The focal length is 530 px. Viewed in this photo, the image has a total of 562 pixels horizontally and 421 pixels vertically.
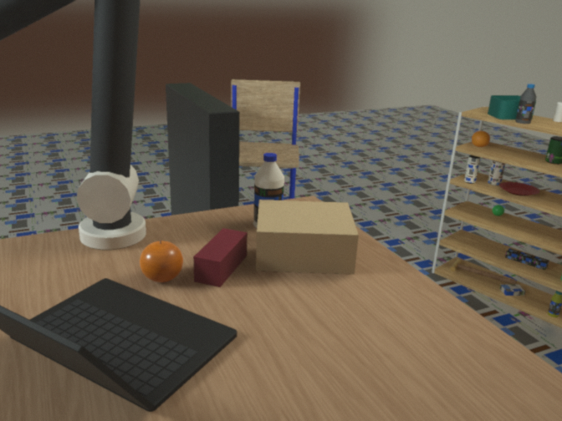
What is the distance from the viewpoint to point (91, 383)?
2.453 feet

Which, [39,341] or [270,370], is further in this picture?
[270,370]

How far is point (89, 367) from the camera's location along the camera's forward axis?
0.617 meters

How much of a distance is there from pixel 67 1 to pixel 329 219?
65.2 cm

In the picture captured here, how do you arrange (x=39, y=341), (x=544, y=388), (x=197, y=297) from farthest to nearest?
1. (x=197, y=297)
2. (x=544, y=388)
3. (x=39, y=341)

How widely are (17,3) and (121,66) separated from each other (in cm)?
20.6

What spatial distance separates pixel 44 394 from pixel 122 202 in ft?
1.497

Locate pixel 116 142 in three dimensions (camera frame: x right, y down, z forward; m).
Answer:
(-0.330, -0.137, 1.063)

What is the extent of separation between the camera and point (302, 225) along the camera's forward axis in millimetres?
1067

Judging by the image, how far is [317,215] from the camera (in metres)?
1.117

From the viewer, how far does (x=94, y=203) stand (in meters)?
1.086

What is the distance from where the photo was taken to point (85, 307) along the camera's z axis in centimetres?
89.8

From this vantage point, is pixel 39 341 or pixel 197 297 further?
pixel 197 297

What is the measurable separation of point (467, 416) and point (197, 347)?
394 mm

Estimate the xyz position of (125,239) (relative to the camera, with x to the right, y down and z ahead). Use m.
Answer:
(-0.331, 0.061, 1.122)

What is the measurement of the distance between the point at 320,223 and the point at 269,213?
0.112 metres

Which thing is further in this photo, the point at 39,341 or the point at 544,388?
the point at 544,388

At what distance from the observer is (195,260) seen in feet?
3.270

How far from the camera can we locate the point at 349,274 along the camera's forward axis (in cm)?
106.9

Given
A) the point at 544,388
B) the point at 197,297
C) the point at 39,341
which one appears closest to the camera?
the point at 39,341

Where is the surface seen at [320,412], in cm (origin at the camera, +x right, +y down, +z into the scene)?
(5.3, 27.1, 71.9)

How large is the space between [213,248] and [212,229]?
213 millimetres

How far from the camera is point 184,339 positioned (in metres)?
0.832
